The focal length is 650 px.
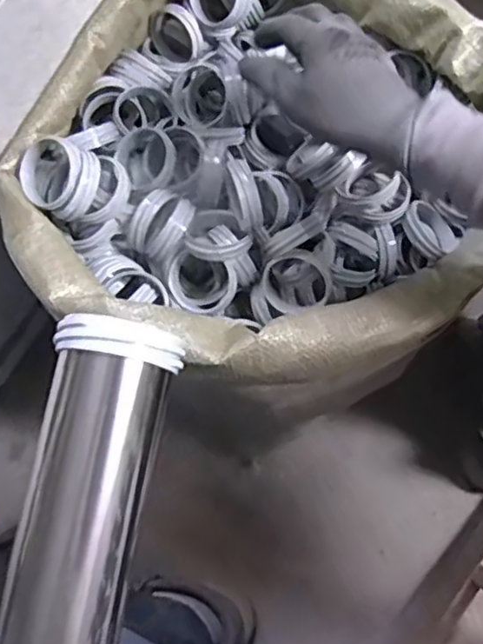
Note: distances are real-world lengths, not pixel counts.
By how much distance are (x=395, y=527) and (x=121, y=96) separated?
0.597 metres

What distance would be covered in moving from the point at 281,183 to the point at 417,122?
20.7 cm

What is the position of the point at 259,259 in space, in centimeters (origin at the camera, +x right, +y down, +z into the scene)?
(1.7, -5.6, 56.9)

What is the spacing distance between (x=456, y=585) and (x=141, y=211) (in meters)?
0.581

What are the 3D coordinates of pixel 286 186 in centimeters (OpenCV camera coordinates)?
(4.3, -12.8, 59.8)

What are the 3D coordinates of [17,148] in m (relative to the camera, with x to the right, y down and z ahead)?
(-0.190, -0.149, 0.559)

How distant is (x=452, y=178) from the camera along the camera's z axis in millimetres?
398

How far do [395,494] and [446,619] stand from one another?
0.147 m

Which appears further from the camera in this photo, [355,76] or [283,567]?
[283,567]

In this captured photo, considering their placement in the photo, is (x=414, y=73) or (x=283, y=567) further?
(x=283, y=567)

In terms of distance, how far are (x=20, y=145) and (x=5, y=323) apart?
266 millimetres

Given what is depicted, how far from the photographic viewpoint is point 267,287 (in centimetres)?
56.6

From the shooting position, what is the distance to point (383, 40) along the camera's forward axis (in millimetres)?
567

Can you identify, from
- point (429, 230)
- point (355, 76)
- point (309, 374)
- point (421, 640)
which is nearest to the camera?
point (355, 76)

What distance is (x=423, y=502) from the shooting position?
2.678 feet

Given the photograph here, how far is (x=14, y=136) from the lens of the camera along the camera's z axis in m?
0.558

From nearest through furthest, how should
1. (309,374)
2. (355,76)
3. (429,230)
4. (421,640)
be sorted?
1. (355,76)
2. (309,374)
3. (429,230)
4. (421,640)

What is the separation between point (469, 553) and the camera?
784mm

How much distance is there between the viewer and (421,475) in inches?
32.42

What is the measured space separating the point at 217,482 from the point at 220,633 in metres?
0.173

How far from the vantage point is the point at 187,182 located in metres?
0.581

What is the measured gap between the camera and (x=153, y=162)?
1.944 ft

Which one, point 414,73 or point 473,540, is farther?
point 473,540
